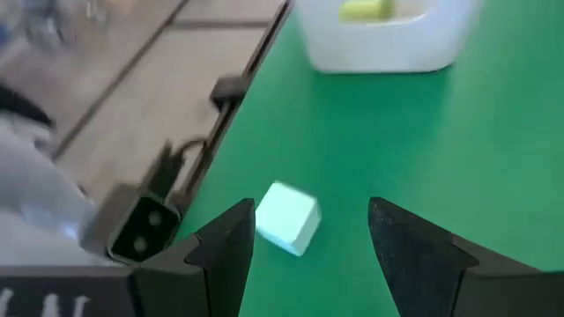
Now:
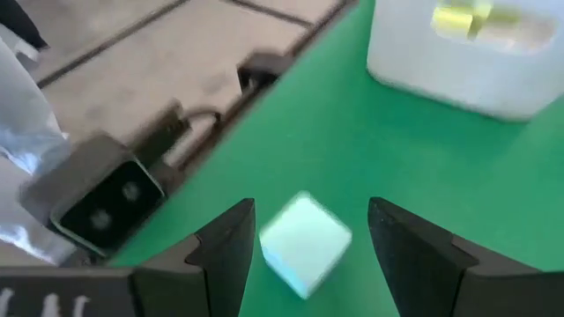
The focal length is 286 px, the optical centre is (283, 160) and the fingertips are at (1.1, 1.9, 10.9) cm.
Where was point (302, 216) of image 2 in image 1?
[278, 197]
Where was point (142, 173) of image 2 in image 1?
[157, 204]
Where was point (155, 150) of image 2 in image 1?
[164, 183]
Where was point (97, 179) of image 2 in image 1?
[127, 216]
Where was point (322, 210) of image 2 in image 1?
[291, 189]
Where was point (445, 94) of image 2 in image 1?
[379, 66]
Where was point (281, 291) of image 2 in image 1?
[280, 254]
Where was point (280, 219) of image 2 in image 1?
[262, 204]
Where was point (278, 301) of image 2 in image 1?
[280, 263]
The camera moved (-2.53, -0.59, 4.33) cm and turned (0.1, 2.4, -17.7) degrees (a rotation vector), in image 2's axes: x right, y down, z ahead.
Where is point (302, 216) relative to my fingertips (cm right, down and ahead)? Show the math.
Match in image 1: (278, 197)
Lens distortion: small
Corrected for the turn = (278, 197) rotated by (-0.1, -2.4, 17.7) degrees = (255, 192)
Disparity in x = 255 - 302 = -47 px
Pixels from centre = 255 - 283 = -28 px
Depth = (focal length · move right - pixels from centre · move ahead) / disparity = (286 · (-2.53) - (-28) · 4.33) / (-47) = (-723.58 - (-121.24)) / (-47) = -602.34 / (-47) = 12.8 cm
Right of the camera = (x - centre x) · depth / focal length = (302 - 283) · 12.8 / 286 = 0.9 cm
Down from the camera = (y - centre y) · depth / focal length = (216 - 160) · 12.8 / 286 = 2.5 cm
Offset = (right, down, depth) - fingertips = (0.9, 2.5, 12.8) - (1.1, 1.9, 10.9) = (-0.2, 0.6, 1.9) cm
If I closed now, would that point be between the fingertips? no
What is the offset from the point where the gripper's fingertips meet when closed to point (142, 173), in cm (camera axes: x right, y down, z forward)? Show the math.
Match in image 1: (157, 204)
Lens distortion: small, but the parallax is too slight for a reliable depth
Depth ≈ 15.0 cm
Right of the camera = (x - centre x) · depth / focal length = (142 - 283) · 15.0 / 286 = -7.4 cm
Down from the camera = (y - centre y) · depth / focal length = (173 - 160) · 15.0 / 286 = 0.7 cm
Offset = (right, down, depth) - fingertips = (-7.4, 0.7, 15.0) - (1.1, 1.9, 10.9) = (-8.5, -1.2, 4.1) cm
If I closed now, would that point be between the fingertips? no
